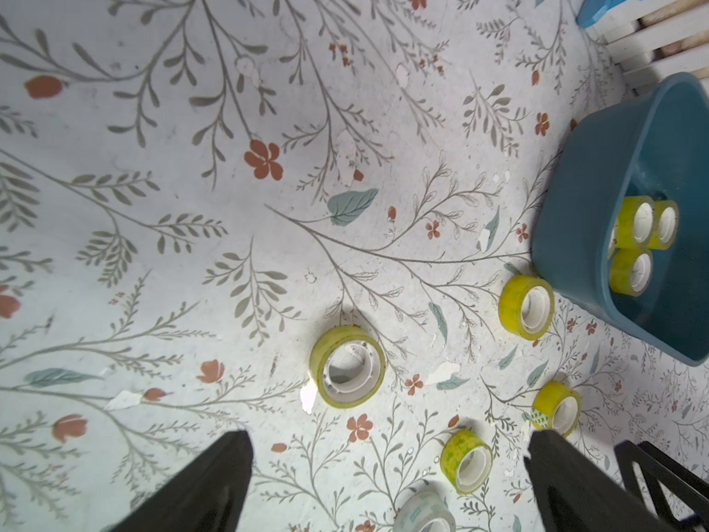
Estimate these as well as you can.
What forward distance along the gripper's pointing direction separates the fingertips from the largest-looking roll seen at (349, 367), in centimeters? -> About 8.9 centimeters along the axis.
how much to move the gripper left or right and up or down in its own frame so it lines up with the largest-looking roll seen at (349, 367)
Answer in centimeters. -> The gripper should go 3.1 centimeters left and 5.2 centimeters down.
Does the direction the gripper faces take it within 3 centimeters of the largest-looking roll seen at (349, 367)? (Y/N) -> N
